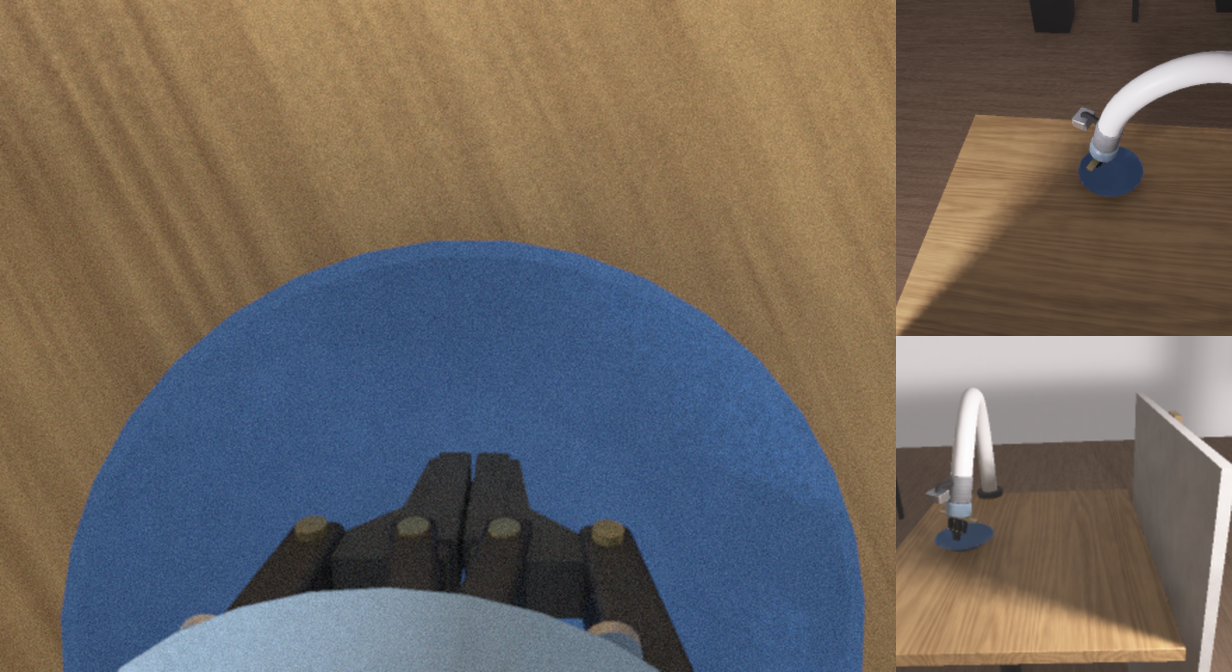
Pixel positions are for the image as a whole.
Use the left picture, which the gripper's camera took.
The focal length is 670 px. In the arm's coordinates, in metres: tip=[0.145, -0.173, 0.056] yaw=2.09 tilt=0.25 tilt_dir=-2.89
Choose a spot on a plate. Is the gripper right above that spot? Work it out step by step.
Plate: pixel (475, 378)
Going straight down, the gripper lands at: (476, 454)
Gap right in the picture ≈ -0.001 m
Gap up in the picture ≈ 0.017 m
Picture right, in the arm's axes = (cos(yaw), sin(yaw)) = (cos(2.09), sin(2.09)) = (-0.496, 0.868)
Picture up, in the arm's axes = (-sin(yaw), cos(yaw)) = (-0.868, -0.496)
Move = gap right × picture right + gap up × picture up = -0.001 × (-0.496, 0.868) + 0.017 × (-0.868, -0.496) = (-0.014, -0.009) m
New position = tip + move = (0.145, -0.173) + (-0.014, -0.009) = (0.131, -0.182) m
Length of the move = √((-0.014)² + (-0.009)²) = 0.017 m
Lined up (within 0.02 m)? 0.017 < 0.02, so yes
